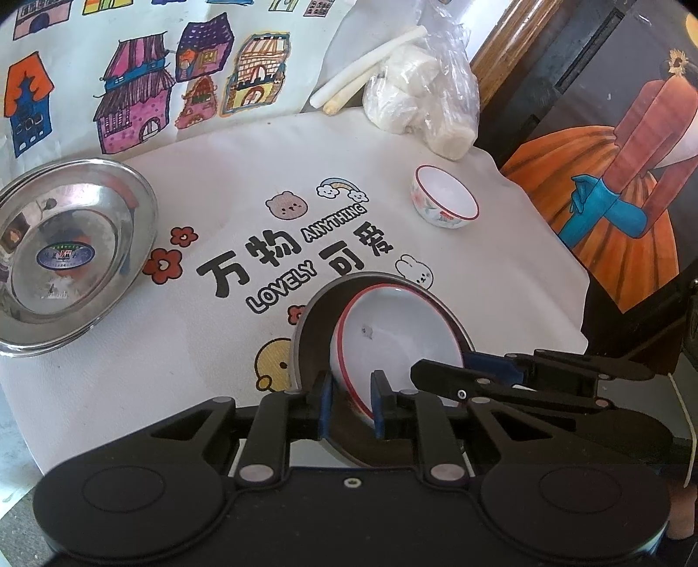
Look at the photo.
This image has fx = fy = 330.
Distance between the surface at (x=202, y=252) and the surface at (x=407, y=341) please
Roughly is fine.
160 millimeters

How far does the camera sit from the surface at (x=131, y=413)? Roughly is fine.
147 millimeters

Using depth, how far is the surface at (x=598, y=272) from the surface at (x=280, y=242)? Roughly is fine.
937 millimeters

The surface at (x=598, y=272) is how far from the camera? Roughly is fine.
762 millimeters

